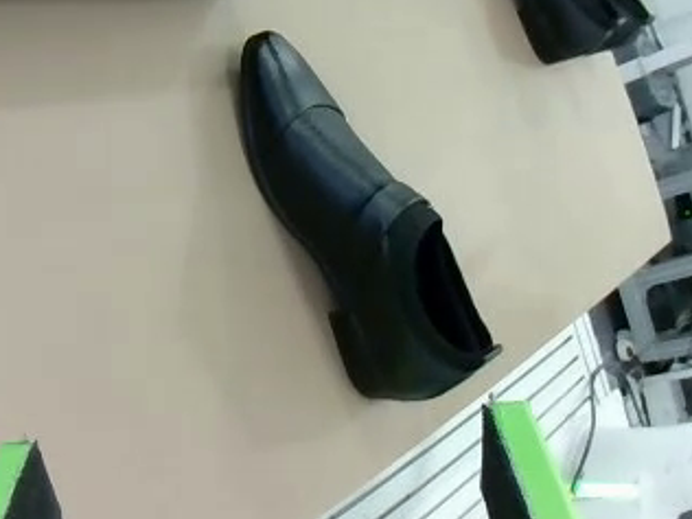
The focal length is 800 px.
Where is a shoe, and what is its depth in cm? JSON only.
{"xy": [410, 329], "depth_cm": 48.5}
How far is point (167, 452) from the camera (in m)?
0.444
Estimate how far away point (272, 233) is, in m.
0.538
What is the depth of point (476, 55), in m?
0.770
